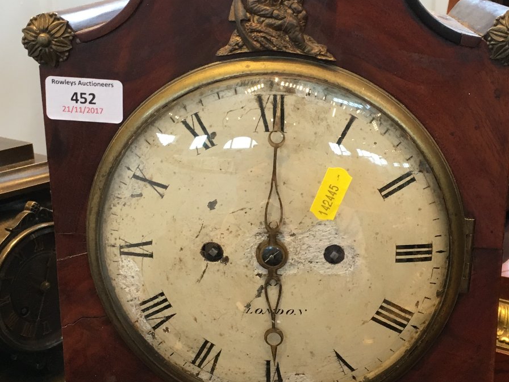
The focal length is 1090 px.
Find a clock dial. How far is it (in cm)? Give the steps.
Pixel: (275, 235)
Edge pixels: (92, 194), (458, 275)
Size in pixels = √((458 - 92)² + (275 - 194)²) = 375 px
True size ≈ 20.0 cm
Depth = focal length · true size / size in pixels = 1090 · 20.0 / 375 = 58.1 cm
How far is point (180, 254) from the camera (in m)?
0.587
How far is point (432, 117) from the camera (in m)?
0.570
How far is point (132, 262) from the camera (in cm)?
59.3
